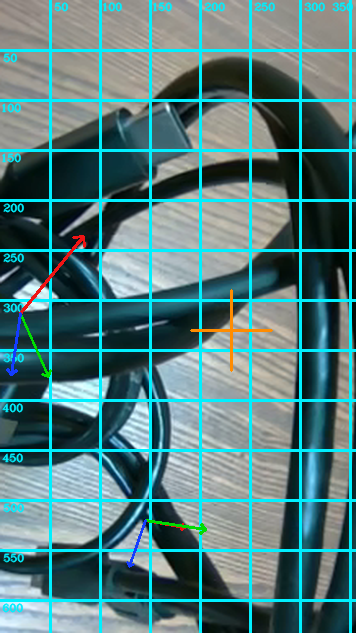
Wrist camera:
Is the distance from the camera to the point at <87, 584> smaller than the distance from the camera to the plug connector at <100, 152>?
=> no
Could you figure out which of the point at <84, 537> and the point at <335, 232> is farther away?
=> the point at <84, 537>
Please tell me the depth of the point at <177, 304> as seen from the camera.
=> 0.080m
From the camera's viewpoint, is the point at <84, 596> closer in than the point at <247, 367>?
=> yes
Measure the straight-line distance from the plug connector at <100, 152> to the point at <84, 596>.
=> 0.106m
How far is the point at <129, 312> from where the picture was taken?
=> 0.079m
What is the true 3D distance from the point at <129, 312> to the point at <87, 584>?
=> 0.086m
